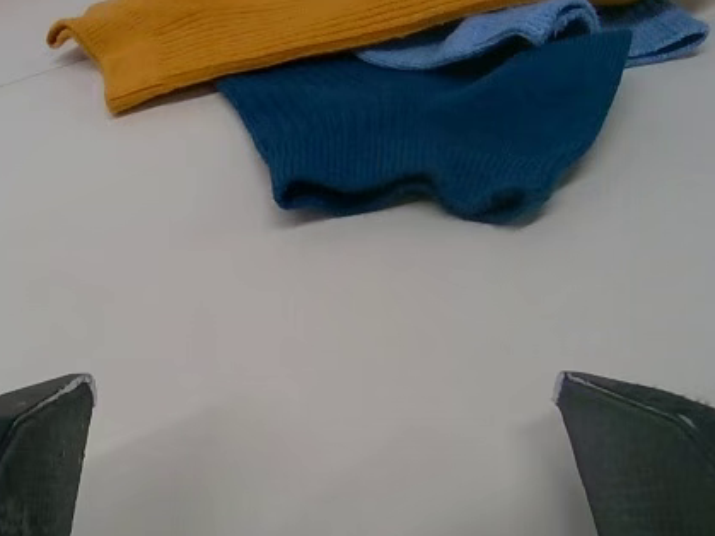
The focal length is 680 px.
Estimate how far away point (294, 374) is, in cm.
12.7
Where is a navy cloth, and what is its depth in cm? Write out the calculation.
Position in the image: (478, 135)
Endpoints: (260, 150), (600, 123)
Size in the image = √((600 - 260)² + (150 - 123)²) = 341 px
Real size ≈ 8.1 cm
Depth = focal length · real size / size in the image = 680 · 8.1 / 341 = 16.2 cm
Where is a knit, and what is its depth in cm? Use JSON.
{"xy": [217, 5], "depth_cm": 23.6}
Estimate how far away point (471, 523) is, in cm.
10.3
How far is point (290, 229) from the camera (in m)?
0.155
